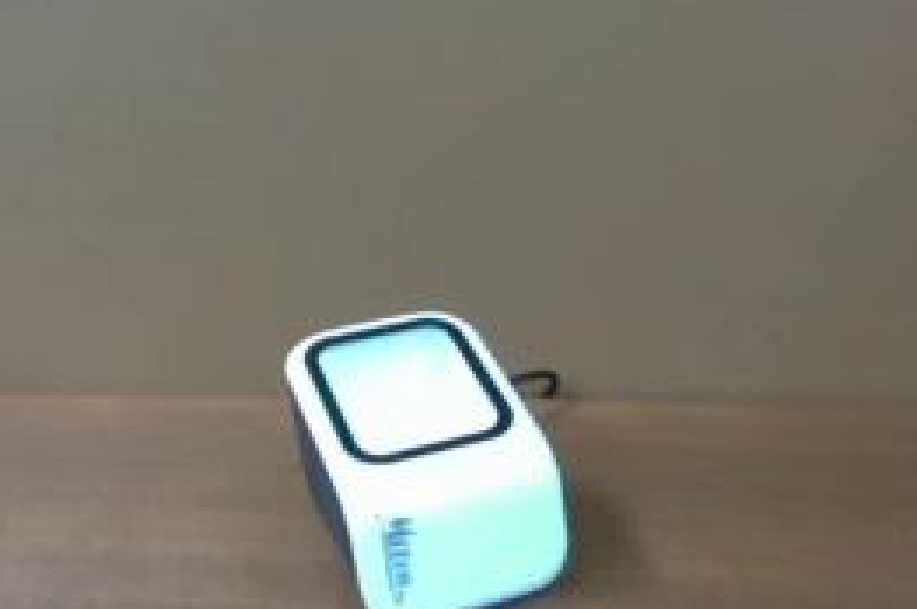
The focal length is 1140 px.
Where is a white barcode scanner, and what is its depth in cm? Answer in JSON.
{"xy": [432, 474], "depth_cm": 44.2}
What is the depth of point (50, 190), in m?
0.658
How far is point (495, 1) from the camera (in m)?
0.552
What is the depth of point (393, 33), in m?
0.571
